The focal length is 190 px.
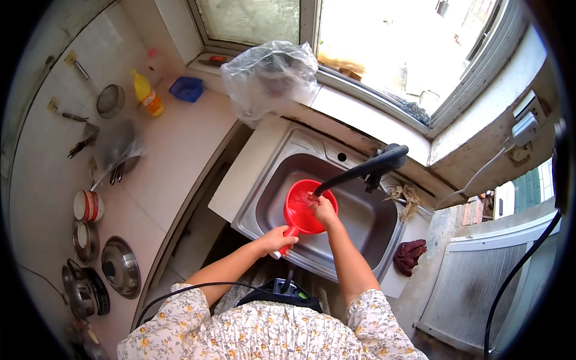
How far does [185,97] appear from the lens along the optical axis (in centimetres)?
73.3

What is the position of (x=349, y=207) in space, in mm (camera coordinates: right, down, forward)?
(280, 170, 763)

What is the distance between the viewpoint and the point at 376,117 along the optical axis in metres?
0.53

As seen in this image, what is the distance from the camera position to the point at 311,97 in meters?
0.54

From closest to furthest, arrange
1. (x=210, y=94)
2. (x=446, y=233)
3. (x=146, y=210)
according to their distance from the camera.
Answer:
1. (x=146, y=210)
2. (x=210, y=94)
3. (x=446, y=233)

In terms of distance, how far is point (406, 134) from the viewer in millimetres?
505

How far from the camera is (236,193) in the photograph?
57.7 cm

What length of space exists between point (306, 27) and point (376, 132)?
370 millimetres

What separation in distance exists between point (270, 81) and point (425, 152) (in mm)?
526

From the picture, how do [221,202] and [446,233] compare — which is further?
[446,233]

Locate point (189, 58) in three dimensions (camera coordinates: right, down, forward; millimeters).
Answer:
(-412, -472, 621)

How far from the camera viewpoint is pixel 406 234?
0.51m

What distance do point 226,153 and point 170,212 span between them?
1.768ft

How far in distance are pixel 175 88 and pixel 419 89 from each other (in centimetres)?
315.3

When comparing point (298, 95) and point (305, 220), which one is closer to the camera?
point (298, 95)

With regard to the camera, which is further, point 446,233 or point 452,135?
point 446,233

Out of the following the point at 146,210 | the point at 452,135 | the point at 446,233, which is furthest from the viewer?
the point at 446,233

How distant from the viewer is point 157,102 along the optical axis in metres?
0.63

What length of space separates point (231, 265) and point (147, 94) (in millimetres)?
713

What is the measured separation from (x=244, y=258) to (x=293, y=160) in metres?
0.46

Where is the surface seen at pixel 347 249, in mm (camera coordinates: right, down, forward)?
(145, 187, 380)

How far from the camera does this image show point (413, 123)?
0.50 metres

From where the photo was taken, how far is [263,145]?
624 mm
